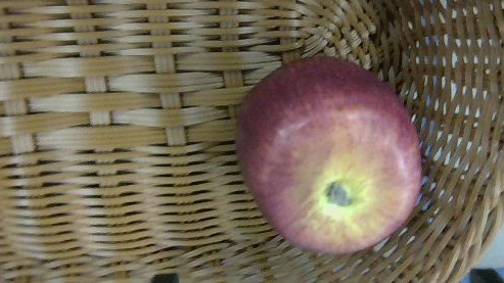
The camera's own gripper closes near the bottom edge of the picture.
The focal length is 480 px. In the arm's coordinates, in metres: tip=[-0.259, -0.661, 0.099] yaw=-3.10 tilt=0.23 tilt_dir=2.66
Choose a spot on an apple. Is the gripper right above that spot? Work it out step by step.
Apple: pixel (328, 151)
Spot straight below the gripper: (303, 244)
Offset right in the picture ≈ 0.010 m
Offset up in the picture ≈ 0.039 m
Picture right, in the arm's axes = (cos(yaw), sin(yaw)) = (cos(-3.10), sin(-3.10)) = (-0.999, -0.042)
Picture up, in the arm's axes = (-sin(yaw), cos(yaw)) = (0.042, -0.999)
Move = offset right · picture right + offset up · picture up = 0.010 · (-0.999, -0.042) + 0.039 · (0.042, -0.999) = (-0.008, -0.039) m
Target = tip + move = (-0.259, -0.661) + (-0.008, -0.039) = (-0.267, -0.700) m
Distance to move = √((-0.008)² + (-0.039)²) = 0.040 m
Lined up (within 0.02 m)? 0.040 ≥ 0.02, so no
